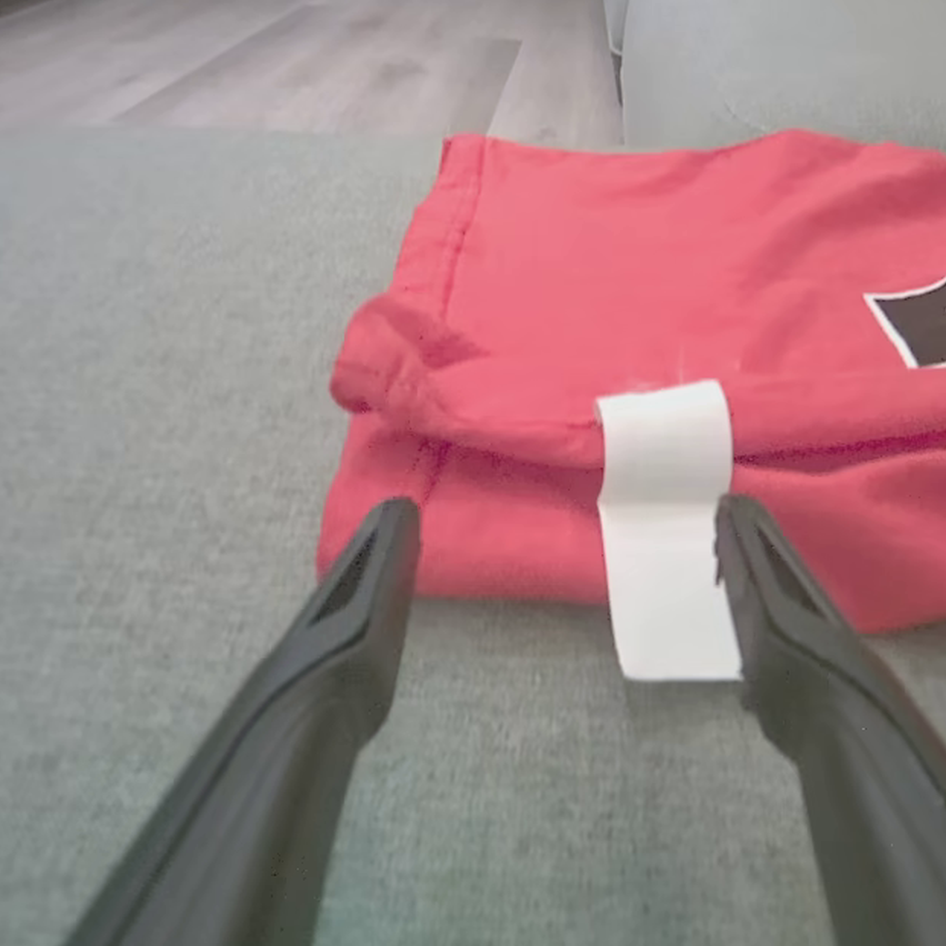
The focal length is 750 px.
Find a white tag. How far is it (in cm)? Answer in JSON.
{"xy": [667, 428], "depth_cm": 14.2}
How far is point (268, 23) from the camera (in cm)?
208.6
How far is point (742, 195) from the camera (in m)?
0.27
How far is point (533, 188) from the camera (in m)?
0.28
